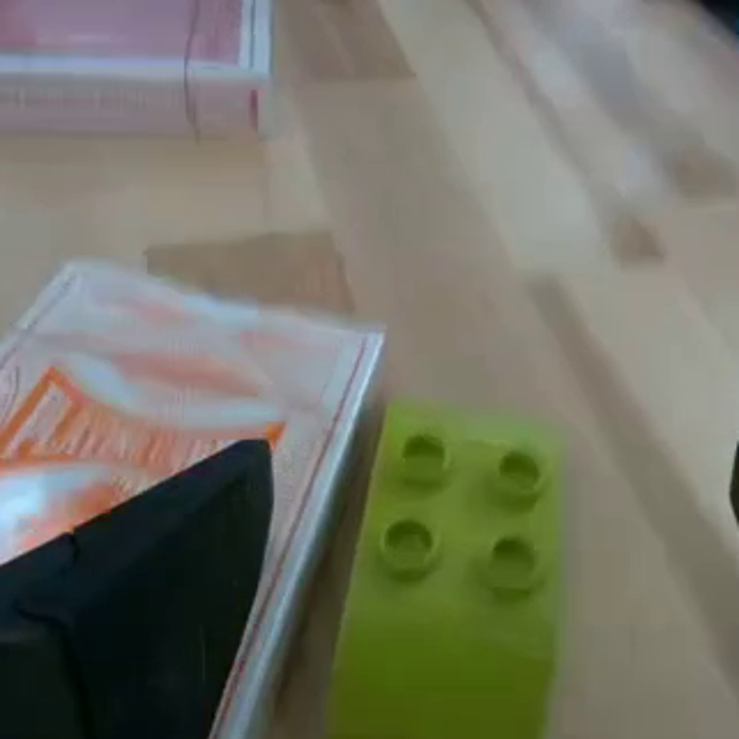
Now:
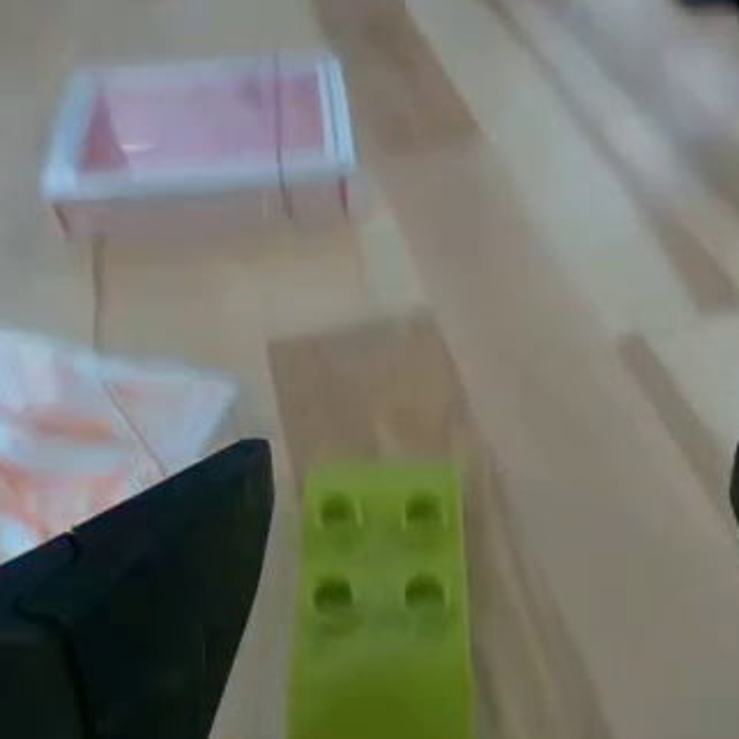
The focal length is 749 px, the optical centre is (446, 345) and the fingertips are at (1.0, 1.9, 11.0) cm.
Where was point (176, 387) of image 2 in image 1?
[31, 281]
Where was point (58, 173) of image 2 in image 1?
out of view
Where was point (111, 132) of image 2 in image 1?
[6, 15]
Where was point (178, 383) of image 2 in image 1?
[35, 276]
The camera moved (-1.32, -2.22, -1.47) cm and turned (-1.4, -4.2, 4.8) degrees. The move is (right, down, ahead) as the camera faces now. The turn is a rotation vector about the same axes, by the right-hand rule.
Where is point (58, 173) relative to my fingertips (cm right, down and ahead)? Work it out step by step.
Match in image 1: out of view, so can't triangulate
Depth ≈ 21.8 cm
Right of the camera = (x − centre x) × depth ÷ focal length = (58 − 446) × 21.8 ÷ 749 = -11.3 cm
Down from the camera = (y − centre y) × depth ÷ focal length = (173 − 345) × 21.8 ÷ 749 = -5.0 cm
Offset = (right, down, depth) − fingertips = (-11.3, -5.0, 21.8) − (1.0, 1.9, 11.0) = (-12.3, -6.9, 10.8) cm
Between the fingers? no
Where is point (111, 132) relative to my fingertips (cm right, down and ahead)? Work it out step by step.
Match in image 1: (6, 15)
Lens distortion: small
With the camera's turn undone = (6, 15) rotated by (1.4, 4.2, -4.8) degrees = (47, 42)
Parallax in y = 42 − 132 = -90 px
Pixels from centre = 42 − 345 = -303 px
Depth = (focal length × move down − pixels from centre × move ahead) ÷ parallax = (749 × (-2.22) − (-303) × (-1.47)) ÷ (-90) = (-1662.78 − 445.41) ÷ (-90) = -2108.19 ÷ (-90) = 23.4 cm
Right of the camera = (x − centre x) × depth ÷ focal length = (111 − 446) × 23.4 ÷ 749 = -10.5 cm
Down from the camera = (y − centre y) × depth ÷ focal length = (132 − 345) × 23.4 ÷ 749 = -6.7 cm
Offset = (right, down, depth) − fingertips = (-10.5, -6.7, 23.4) − (1.0, 1.9, 11.0) = (-11.5, -8.6, 12.4) cm
Between the fingers? no
